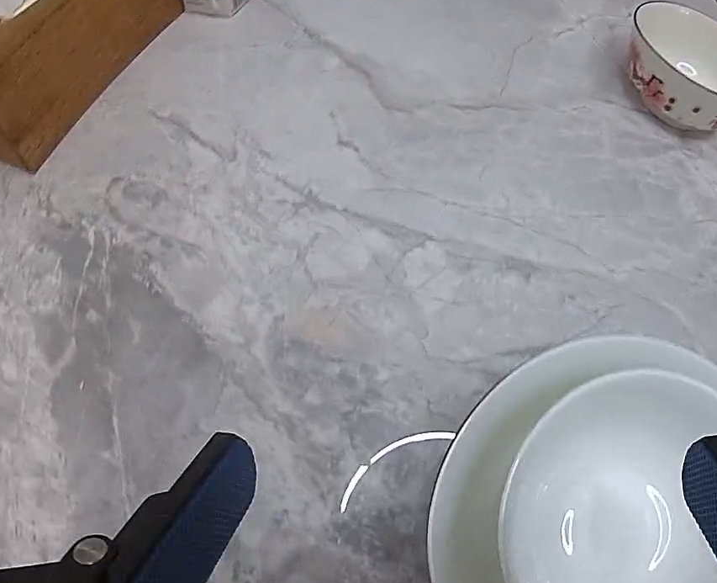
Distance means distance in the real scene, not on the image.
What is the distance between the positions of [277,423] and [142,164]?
19.2 centimetres

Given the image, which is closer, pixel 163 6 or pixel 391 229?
pixel 391 229

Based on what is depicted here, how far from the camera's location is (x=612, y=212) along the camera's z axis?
28.7cm

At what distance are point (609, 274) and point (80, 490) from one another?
12.26 inches

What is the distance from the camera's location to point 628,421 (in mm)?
182

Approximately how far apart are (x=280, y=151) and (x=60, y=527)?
25.1cm

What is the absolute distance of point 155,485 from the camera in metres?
0.228

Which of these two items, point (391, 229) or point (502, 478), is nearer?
point (502, 478)

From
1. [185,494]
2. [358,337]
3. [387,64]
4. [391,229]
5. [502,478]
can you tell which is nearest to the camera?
[185,494]

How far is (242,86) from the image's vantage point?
1.123ft

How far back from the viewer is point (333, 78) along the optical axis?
0.341 m

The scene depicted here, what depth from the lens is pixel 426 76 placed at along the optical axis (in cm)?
34.1

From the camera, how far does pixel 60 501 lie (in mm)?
224

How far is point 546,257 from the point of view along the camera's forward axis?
0.274 m

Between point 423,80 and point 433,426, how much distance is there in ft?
0.766

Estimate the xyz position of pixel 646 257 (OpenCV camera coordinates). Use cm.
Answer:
(16.9, -2.0, 27.2)

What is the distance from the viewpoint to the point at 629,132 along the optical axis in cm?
31.8

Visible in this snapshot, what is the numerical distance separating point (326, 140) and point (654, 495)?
0.268 metres

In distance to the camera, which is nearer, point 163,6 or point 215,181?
point 215,181

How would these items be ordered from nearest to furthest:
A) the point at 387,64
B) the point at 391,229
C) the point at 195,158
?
the point at 391,229 → the point at 195,158 → the point at 387,64

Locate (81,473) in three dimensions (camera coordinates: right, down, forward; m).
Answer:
(-0.149, 0.091, 0.231)

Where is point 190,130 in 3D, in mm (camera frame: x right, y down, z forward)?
(-116, -105, 326)

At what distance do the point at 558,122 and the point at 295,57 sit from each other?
7.66 inches
